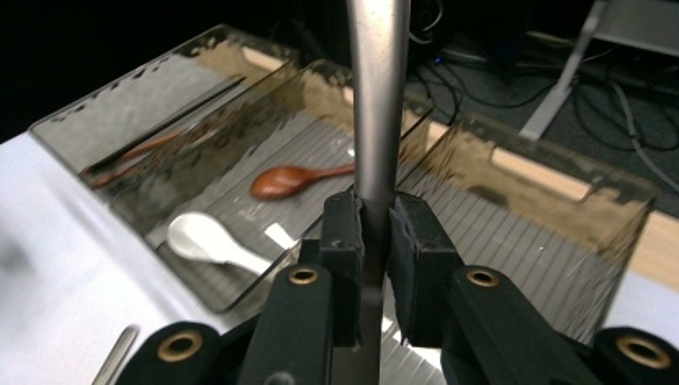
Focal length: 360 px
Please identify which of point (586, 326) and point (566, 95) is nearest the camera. Point (586, 326)
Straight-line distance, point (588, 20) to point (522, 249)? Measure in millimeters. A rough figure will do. About 1391 mm
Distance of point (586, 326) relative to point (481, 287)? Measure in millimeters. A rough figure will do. About 205 mm
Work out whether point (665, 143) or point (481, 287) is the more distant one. Point (665, 143)
